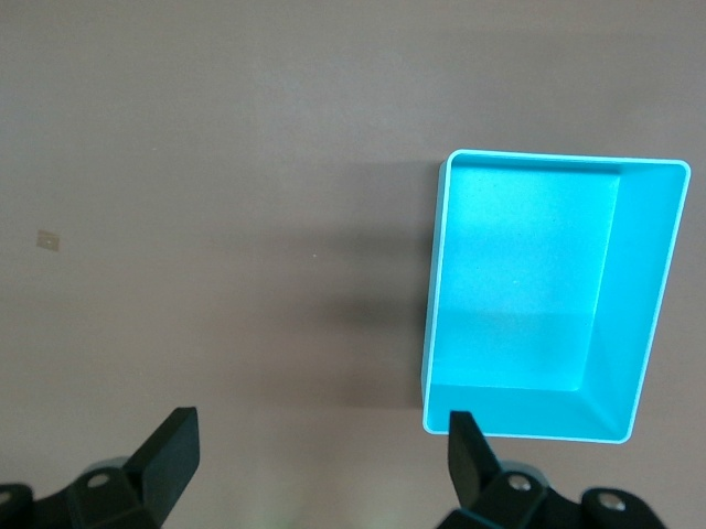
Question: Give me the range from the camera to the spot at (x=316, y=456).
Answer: 0.620 m

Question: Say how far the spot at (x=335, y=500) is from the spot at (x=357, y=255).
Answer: 0.379 m

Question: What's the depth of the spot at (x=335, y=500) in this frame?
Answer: 0.637 m

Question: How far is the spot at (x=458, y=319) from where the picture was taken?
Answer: 0.562 m

